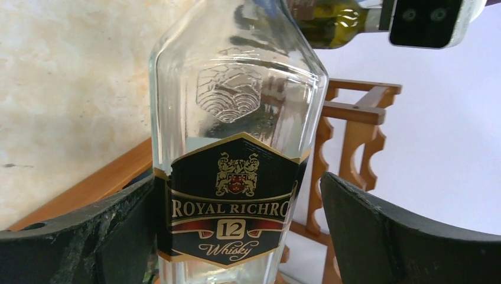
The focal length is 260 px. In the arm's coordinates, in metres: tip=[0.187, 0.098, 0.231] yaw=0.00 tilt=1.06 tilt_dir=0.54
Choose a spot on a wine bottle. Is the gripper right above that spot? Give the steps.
Wine bottle: at (238, 78)
Where the gripper would land: (63, 115)
Offset right in the picture ≈ -0.029 m, ignoring height (the point only appears right of the landing spot because of the viewpoint)
Offset up in the picture ≈ 0.062 m
Picture right, in the arm's axes = (cos(yaw), sin(yaw)) = (cos(0.00), sin(0.00)) = (1.000, 0.000)
Picture up, in the arm's axes = (-sin(yaw), cos(yaw)) = (0.000, 1.000)
Move = offset right * picture right + offset up * picture up = -0.029 * (1.000, 0.000) + 0.062 * (0.000, 1.000) = (-0.029, 0.062) m
Target = tip + move = (0.187, 0.098) + (-0.029, 0.062) = (0.158, 0.160) m
Length of the move = sqrt((-0.029)^2 + 0.062^2) = 0.068 m
Lined up (within 0.02 m)? 0.068 >= 0.02, so no
